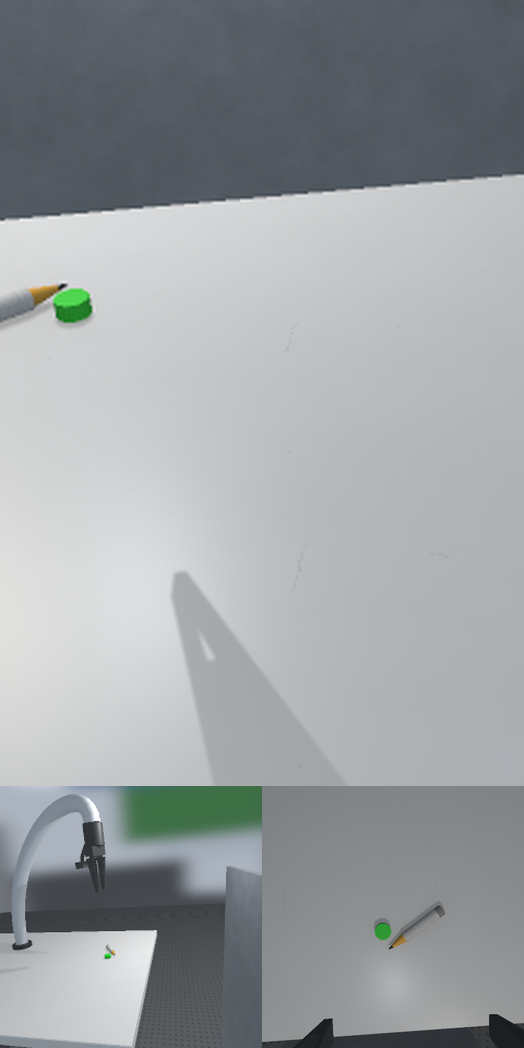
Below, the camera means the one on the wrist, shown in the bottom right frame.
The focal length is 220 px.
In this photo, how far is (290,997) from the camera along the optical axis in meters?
0.357

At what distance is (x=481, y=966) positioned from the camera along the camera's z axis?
374mm

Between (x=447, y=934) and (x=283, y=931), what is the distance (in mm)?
262

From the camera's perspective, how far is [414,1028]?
0.375 metres

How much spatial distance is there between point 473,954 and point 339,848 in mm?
273

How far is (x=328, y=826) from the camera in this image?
0.341 metres

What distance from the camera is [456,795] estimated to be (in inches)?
13.78

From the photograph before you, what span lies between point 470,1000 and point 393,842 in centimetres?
28.6

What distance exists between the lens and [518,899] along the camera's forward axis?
0.369 meters

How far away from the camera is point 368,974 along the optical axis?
36.3cm

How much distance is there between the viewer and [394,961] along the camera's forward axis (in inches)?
14.32

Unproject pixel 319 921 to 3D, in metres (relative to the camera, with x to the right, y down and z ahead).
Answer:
(-0.117, 0.007, 0.351)

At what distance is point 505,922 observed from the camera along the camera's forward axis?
37.1cm

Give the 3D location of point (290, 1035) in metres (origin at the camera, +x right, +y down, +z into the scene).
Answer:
(-0.170, 0.195, 0.362)

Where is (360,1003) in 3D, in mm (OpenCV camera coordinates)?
(-55, 142, 366)
